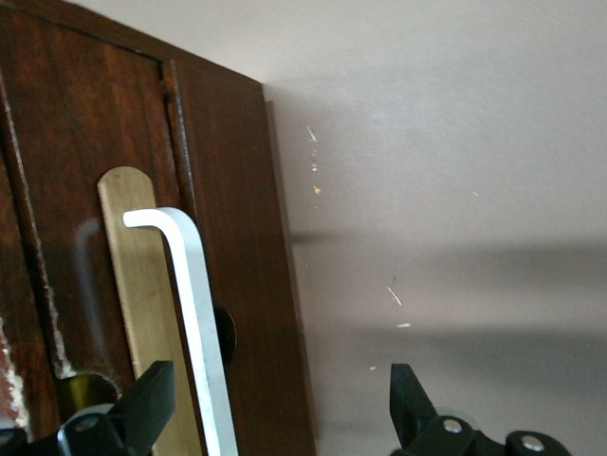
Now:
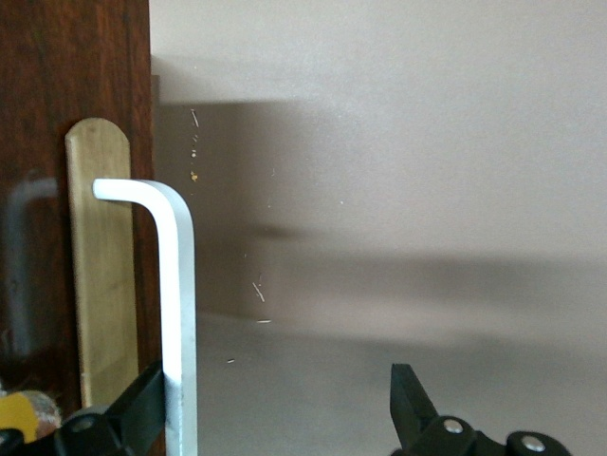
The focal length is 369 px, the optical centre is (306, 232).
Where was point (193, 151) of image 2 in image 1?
[314, 166]
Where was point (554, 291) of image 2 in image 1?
out of view
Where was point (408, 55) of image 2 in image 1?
[535, 24]
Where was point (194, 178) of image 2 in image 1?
[317, 191]
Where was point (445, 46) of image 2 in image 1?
[582, 1]
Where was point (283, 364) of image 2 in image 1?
[428, 368]
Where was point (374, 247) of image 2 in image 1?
[518, 236]
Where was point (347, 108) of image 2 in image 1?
[470, 95]
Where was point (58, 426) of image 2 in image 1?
moved
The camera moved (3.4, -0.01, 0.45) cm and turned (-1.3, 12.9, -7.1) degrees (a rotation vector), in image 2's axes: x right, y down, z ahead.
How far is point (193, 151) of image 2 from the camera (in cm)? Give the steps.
Same point in image 1: (314, 166)
Lens distortion: small
With the camera's turn undone = (314, 166) rotated by (1.3, -12.9, 7.1) degrees = (239, 152)
Shift in x = 239 − 193 = 46 px
Pixels from centre = 239 − 306 = -67 px
Depth = (focal length × move right − pixels from centre × move ahead) / shift = (369 × 3.4 − (-67) × 0.45) / 46 = (1254.6 − (-30.15)) / 46 = 1284.75 / 46 = 27.9 cm
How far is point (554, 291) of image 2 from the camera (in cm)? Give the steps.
Same point in image 1: out of view, so can't triangulate
Depth ≈ 24.2 cm
